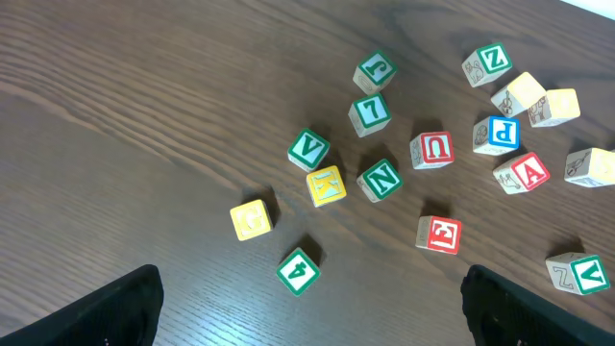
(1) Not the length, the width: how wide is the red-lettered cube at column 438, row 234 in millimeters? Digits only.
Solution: 37
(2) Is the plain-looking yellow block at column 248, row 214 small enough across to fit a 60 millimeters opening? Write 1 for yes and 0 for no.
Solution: 1
